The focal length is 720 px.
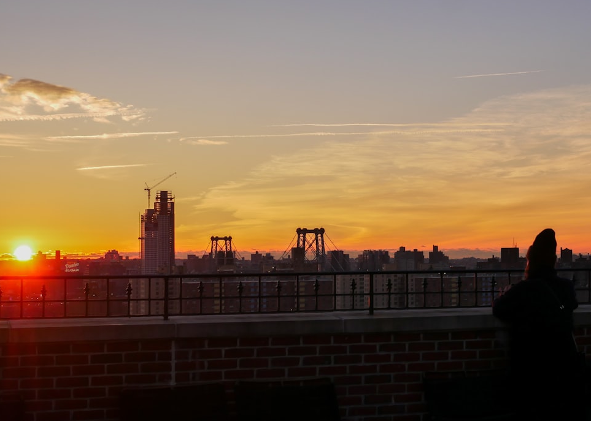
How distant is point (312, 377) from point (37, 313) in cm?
290

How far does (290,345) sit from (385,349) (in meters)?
0.91

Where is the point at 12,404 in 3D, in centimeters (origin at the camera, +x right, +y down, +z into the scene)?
(-231, 159, 589)

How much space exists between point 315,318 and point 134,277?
1.70 meters

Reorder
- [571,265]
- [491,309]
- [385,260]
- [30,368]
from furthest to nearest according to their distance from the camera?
[385,260] > [571,265] > [491,309] > [30,368]

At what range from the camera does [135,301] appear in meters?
7.12

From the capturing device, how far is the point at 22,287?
6752 mm

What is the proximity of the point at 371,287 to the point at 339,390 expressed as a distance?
3.54 ft

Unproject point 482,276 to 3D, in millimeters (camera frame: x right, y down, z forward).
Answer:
(2386, 848, 9210)

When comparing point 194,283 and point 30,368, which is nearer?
point 30,368

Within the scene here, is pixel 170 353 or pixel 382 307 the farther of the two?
pixel 382 307

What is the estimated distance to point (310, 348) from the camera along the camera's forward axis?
6.56 metres

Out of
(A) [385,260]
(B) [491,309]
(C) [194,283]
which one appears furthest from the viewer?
(A) [385,260]

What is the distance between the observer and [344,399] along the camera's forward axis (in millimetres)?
6643

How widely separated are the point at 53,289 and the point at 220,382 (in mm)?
2317

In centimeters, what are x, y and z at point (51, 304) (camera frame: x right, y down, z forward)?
(-241, 93, 713)

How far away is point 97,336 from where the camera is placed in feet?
20.3

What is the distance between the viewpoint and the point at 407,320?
674 cm

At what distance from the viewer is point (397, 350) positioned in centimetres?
676

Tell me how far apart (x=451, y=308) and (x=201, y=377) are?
2795 millimetres

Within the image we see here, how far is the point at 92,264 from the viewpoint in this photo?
16.8 meters

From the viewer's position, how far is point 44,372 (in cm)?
609
